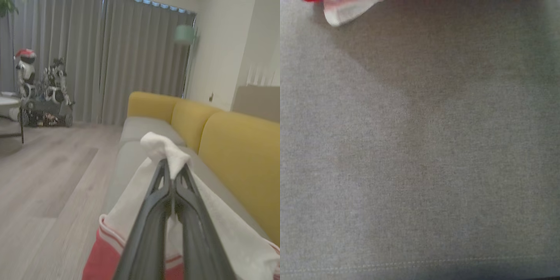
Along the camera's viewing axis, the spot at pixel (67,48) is three hundred thirty-three centimetres out.
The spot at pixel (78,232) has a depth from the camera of one hundred centimetres.
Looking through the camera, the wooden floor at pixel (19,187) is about one hundred thirty-six centimetres away.
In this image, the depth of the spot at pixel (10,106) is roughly one hundred seventy-five centimetres.
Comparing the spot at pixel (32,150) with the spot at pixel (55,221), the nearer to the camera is the spot at pixel (55,221).
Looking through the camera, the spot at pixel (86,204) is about one hundred twenty-four centimetres away.
